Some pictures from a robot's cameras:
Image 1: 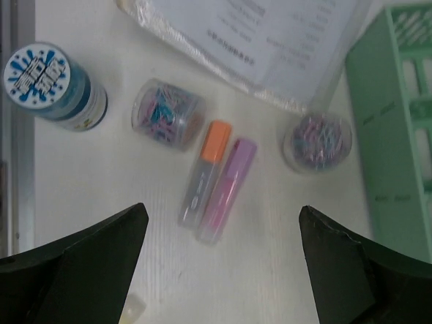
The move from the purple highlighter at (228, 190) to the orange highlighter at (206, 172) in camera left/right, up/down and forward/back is 0.023 m left, 0.019 m up and 0.002 m forward.
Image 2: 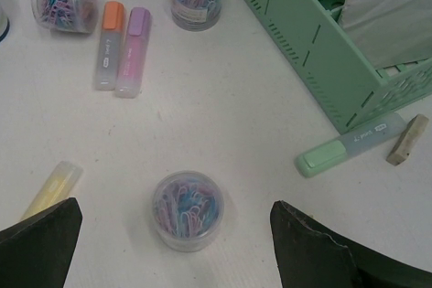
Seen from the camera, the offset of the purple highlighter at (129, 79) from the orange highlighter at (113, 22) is 0.023 m right, 0.072 m down and 0.025 m back.
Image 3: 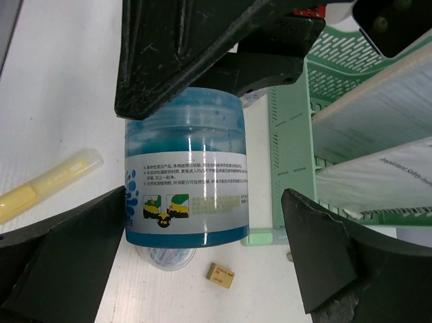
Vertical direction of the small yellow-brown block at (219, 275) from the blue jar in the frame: down
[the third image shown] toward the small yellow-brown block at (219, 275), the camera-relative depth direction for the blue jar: farther
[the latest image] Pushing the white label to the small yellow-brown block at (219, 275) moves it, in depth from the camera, farther
